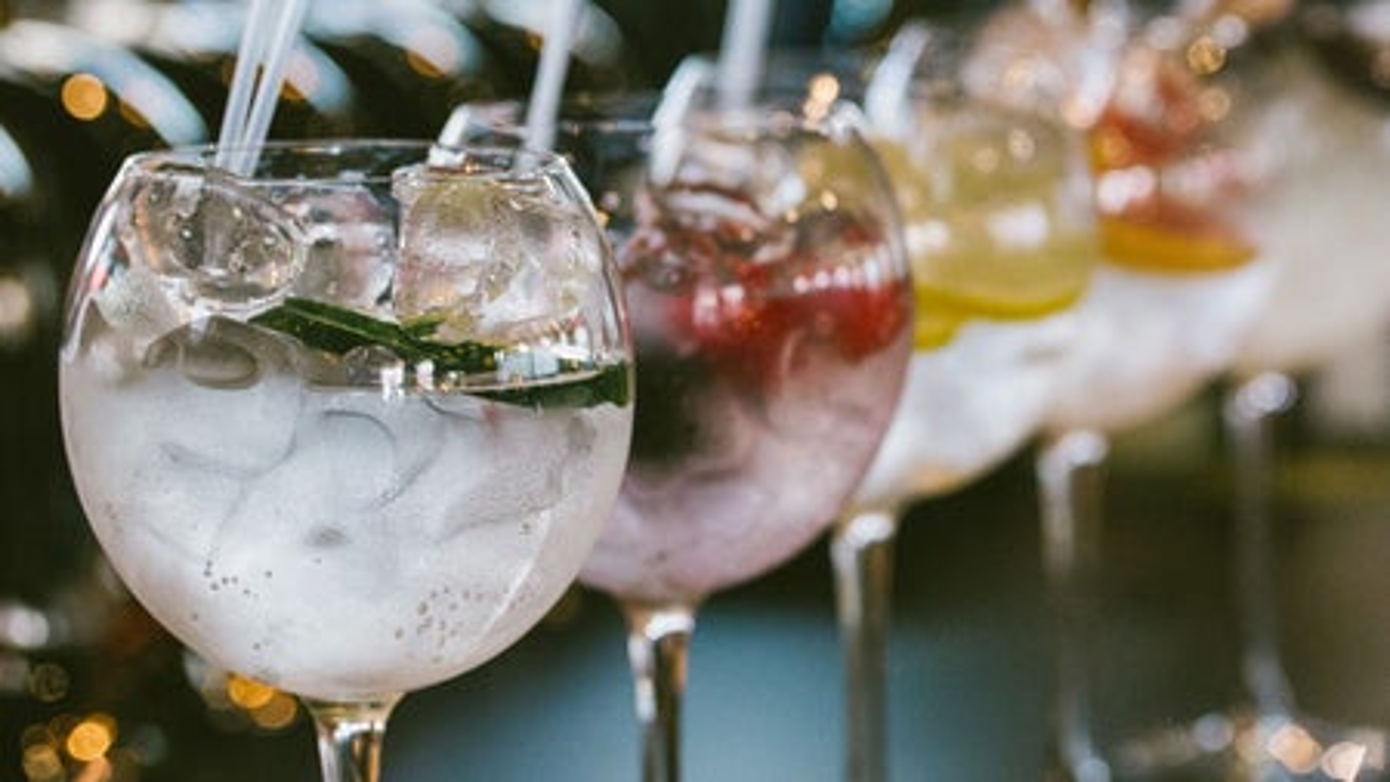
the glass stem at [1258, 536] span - 121 mm
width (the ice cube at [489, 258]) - 36 mm
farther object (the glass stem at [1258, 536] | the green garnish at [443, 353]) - the glass stem
